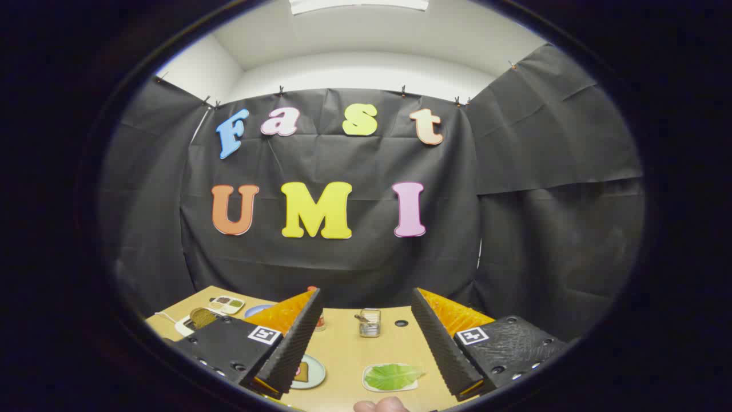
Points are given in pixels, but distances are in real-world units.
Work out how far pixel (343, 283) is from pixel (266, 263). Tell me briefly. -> Pixel (343, 283) and pixel (266, 263) are 42.6 centimeters apart.
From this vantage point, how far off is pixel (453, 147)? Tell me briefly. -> The camera sees pixel (453, 147) at a depth of 92.4 centimeters.
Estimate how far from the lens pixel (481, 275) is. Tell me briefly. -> Pixel (481, 275) appears at a camera distance of 81.1 centimeters.
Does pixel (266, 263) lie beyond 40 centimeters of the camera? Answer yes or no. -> Yes
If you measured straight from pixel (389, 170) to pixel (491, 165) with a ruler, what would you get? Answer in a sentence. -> The direct distance between pixel (389, 170) and pixel (491, 165) works out to 55.5 centimeters.
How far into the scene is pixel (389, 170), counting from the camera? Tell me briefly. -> The camera's distance to pixel (389, 170) comes out to 93.1 centimeters.
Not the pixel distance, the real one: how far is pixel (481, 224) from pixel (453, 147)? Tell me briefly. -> distance from pixel (481, 224) to pixel (453, 147) is roughly 52.1 centimeters
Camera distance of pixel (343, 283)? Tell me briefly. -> Pixel (343, 283) lies at roughly 86.7 centimeters from the camera.
